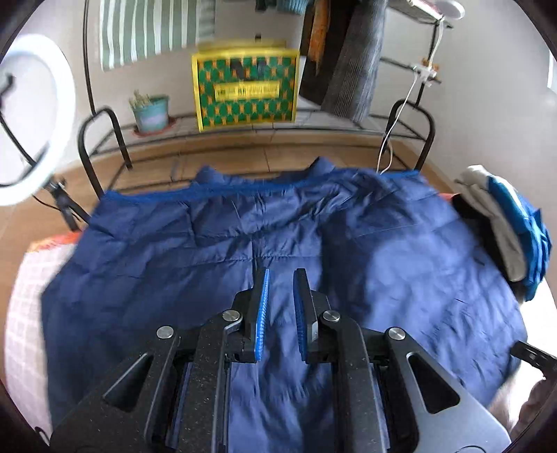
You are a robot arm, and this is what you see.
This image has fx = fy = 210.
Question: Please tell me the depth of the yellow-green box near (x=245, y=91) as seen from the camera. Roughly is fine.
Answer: Approximately 57 cm.

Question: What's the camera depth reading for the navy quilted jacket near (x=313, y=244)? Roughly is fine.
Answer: Its depth is about 22 cm.

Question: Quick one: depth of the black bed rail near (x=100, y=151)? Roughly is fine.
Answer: 60 cm from the camera.

